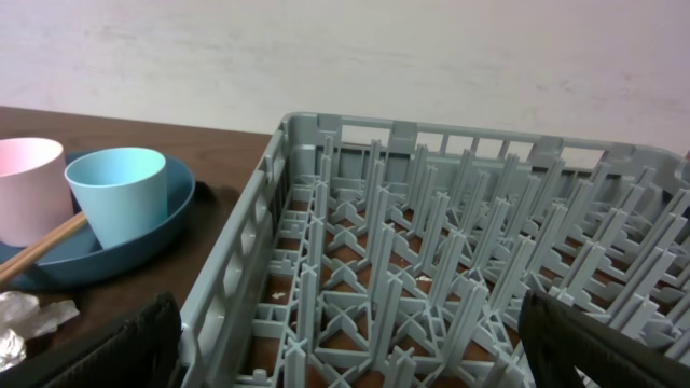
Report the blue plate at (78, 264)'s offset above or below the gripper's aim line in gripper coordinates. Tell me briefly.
You'd move 8.7 cm down.

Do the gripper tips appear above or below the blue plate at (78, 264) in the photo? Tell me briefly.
The gripper tips appear below the blue plate at (78, 264) in the photo.

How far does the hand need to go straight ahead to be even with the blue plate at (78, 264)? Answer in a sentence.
Counting only the direction the gripper points, the blue plate is ahead of the jaw tips by 14.2 cm.

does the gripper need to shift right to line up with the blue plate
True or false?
False

